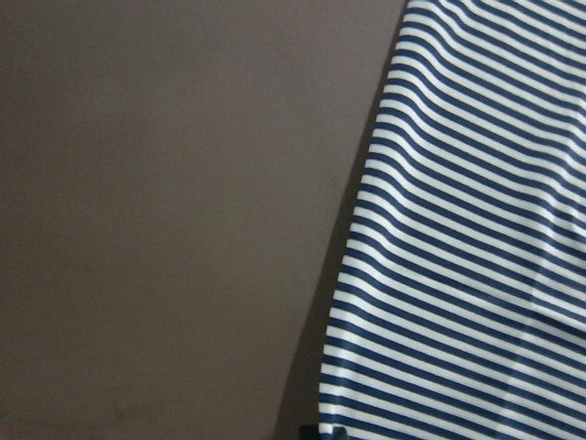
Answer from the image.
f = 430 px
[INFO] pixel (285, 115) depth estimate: 18.9 cm.
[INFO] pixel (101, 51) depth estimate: 18.1 cm.
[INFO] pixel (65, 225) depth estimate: 17.6 cm.
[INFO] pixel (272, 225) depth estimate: 18.7 cm.
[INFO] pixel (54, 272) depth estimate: 17.5 cm.
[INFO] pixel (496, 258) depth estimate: 20.2 cm.
